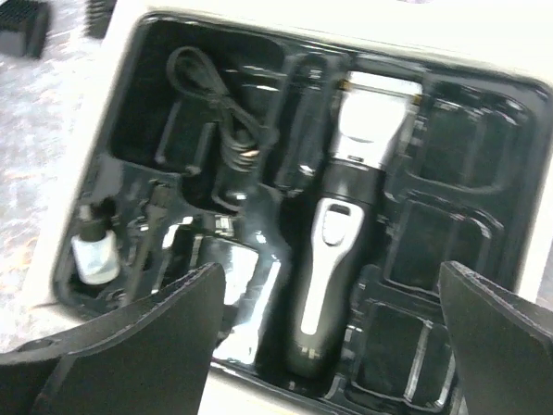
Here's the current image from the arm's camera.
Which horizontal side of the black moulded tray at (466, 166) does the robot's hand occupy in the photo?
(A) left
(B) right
A
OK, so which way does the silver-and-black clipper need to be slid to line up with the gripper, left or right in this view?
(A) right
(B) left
B
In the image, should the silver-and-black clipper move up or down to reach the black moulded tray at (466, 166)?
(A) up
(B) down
B
